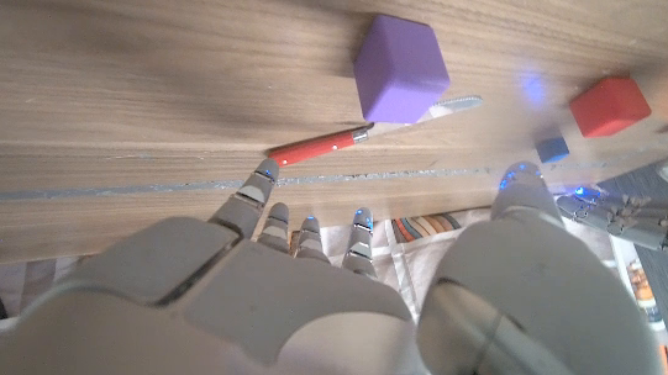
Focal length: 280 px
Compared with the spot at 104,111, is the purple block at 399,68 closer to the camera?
yep

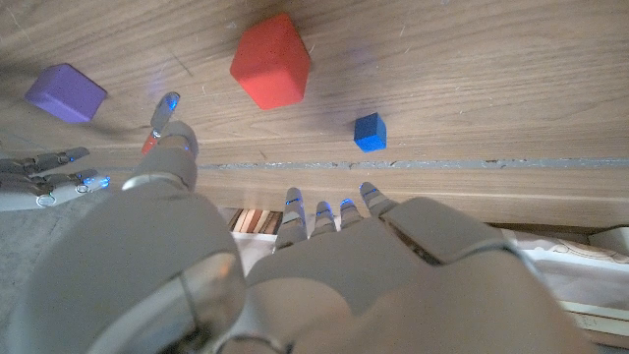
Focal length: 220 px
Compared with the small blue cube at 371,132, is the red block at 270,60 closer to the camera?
yep

